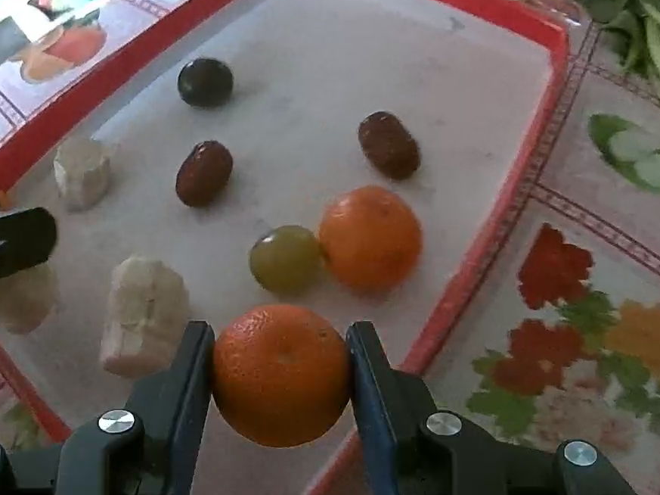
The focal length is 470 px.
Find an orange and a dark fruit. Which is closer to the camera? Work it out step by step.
Orange: pixel (280, 364), depth ≈ 10.1 cm
Dark fruit: pixel (204, 80), depth ≈ 22.3 cm
Compare the depths: 10.1 < 22.3
Closer to the camera: orange
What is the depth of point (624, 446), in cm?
11.8
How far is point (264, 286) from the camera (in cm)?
16.4
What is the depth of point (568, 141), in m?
0.199
